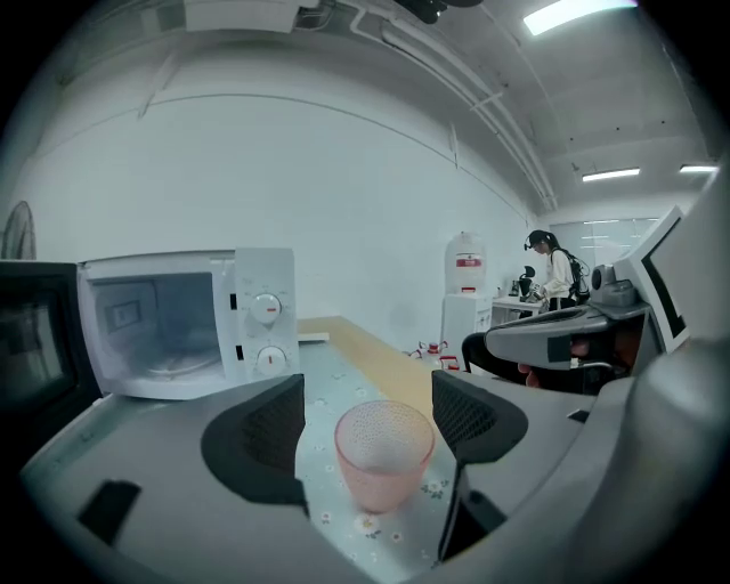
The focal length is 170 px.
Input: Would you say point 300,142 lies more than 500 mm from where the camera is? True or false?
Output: True.
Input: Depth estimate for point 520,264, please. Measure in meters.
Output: 2.345 m.
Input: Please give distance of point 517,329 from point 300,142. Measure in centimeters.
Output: 122.2 cm.
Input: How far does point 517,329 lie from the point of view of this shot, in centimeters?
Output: 10.9 cm.
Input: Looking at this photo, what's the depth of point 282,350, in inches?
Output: 8.9 in.
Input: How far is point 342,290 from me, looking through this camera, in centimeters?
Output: 95.4 cm.
